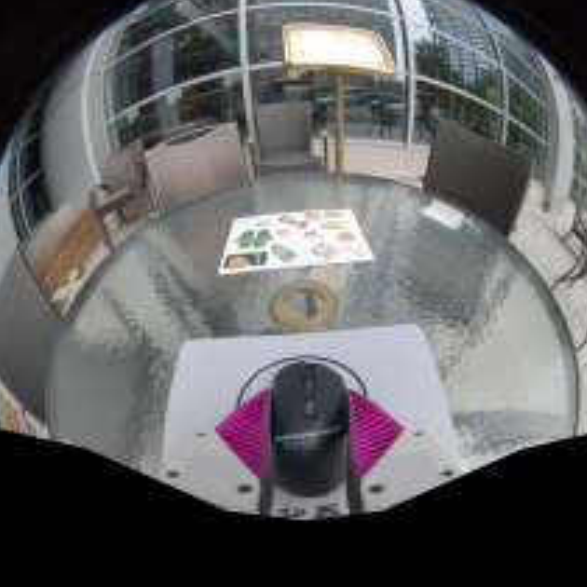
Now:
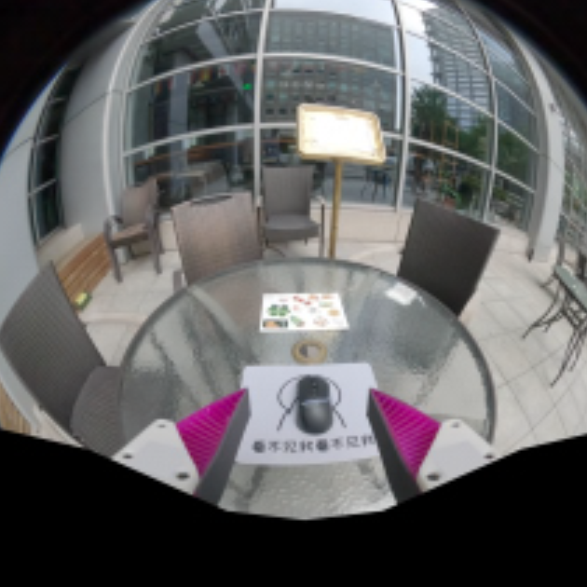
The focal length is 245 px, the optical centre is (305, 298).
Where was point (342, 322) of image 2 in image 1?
[361, 251]
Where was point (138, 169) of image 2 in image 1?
[123, 134]
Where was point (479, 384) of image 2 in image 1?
[562, 356]
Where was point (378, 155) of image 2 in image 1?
[385, 67]
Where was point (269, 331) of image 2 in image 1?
[234, 272]
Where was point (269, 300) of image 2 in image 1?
[241, 226]
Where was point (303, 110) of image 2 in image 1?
[289, 29]
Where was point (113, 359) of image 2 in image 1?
[103, 333]
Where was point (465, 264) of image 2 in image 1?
[500, 195]
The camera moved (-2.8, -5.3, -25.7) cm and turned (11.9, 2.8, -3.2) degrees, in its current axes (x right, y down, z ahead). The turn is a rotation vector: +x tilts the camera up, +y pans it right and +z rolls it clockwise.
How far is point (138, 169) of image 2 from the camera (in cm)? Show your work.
In image 1: (123, 134)
Lens distortion: too large to triangulate
Depth ≈ 231.2 cm
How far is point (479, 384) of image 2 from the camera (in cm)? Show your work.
In image 1: (562, 356)
Lens distortion: too large to triangulate
Depth ≈ 43.6 cm
